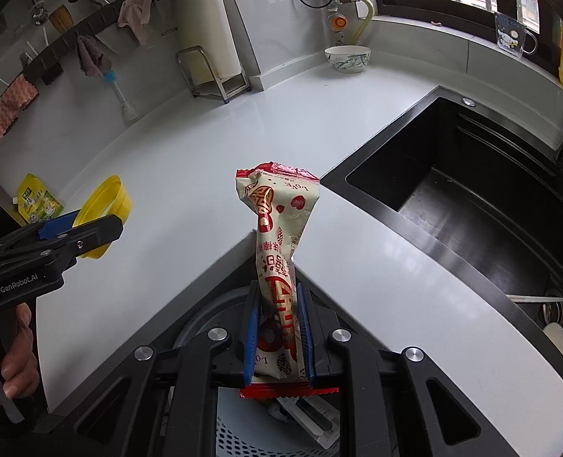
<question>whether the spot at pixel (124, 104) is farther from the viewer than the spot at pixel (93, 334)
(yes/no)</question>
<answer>yes</answer>
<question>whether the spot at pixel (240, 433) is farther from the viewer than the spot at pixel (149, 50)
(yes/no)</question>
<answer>no</answer>
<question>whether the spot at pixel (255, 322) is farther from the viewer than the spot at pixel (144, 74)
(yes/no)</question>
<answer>no</answer>
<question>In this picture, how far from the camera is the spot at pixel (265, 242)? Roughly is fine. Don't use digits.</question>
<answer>one hundred three millimetres</answer>
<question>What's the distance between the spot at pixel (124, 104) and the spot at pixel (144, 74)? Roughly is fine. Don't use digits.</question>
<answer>one hundred six millimetres</answer>
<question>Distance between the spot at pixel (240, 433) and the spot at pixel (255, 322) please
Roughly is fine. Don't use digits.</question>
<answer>three hundred forty millimetres</answer>
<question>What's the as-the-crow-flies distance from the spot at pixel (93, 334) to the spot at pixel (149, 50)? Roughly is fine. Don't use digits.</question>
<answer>seven hundred five millimetres</answer>
